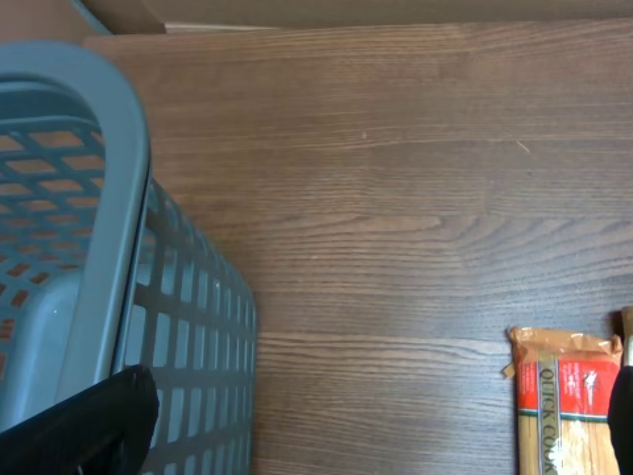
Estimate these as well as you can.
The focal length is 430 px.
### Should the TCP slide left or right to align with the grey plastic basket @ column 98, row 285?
Left.

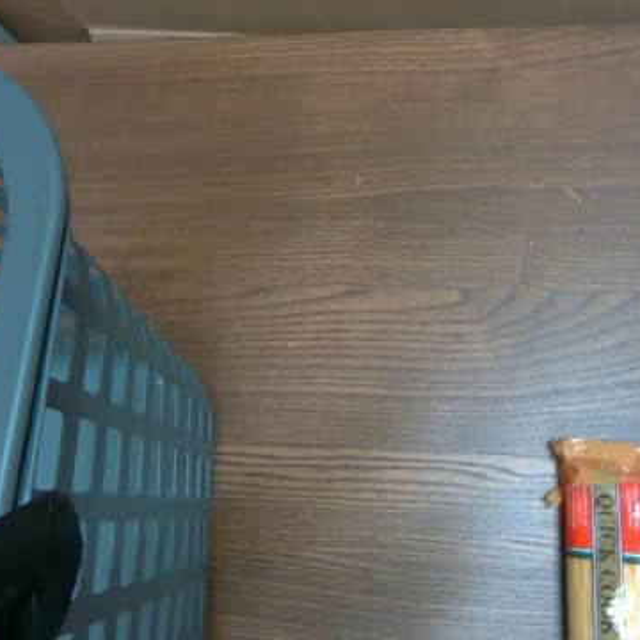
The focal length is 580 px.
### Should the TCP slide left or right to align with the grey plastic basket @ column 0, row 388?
Left.

